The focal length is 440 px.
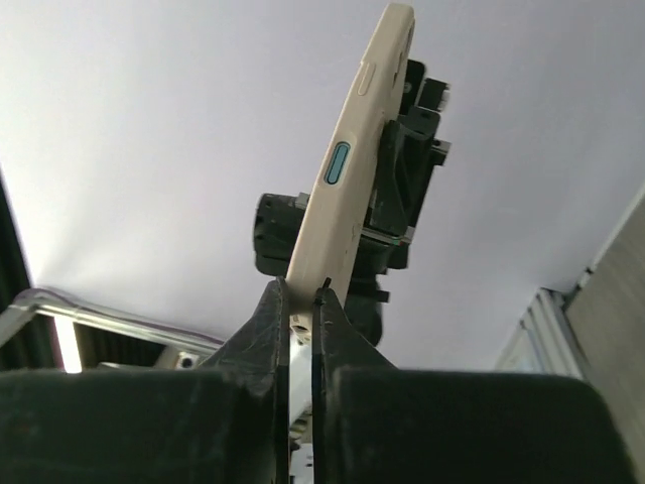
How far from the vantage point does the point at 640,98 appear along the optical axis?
0.531 m

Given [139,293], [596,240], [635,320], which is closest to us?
[635,320]

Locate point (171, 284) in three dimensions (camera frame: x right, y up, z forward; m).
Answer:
(-0.282, -0.080, 0.807)

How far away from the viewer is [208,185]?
2.226ft

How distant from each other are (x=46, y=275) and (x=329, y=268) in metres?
0.888

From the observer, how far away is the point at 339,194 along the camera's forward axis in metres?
0.146

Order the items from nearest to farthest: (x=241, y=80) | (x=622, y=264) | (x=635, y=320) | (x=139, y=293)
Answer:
(x=635, y=320) < (x=622, y=264) < (x=241, y=80) < (x=139, y=293)

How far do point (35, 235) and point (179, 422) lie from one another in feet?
3.011

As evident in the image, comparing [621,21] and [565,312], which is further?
[565,312]

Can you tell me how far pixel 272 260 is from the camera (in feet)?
1.235

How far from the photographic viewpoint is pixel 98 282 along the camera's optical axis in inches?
32.77

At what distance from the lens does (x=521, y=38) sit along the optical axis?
0.513 meters

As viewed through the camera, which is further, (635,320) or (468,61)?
(468,61)

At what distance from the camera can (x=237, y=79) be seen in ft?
1.908

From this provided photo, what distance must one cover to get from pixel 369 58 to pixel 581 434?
6.55 inches

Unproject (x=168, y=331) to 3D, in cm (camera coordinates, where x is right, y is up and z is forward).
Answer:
(-30.8, -17.9, 86.4)

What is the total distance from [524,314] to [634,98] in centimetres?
35.7

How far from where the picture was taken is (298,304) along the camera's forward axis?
0.119 metres

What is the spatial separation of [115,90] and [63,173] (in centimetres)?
18.9

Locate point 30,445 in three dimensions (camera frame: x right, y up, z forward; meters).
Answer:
(-0.021, -0.014, 0.030)

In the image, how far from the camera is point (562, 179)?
1.968 feet

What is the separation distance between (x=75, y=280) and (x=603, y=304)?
882 mm

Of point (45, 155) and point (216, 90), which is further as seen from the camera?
point (45, 155)
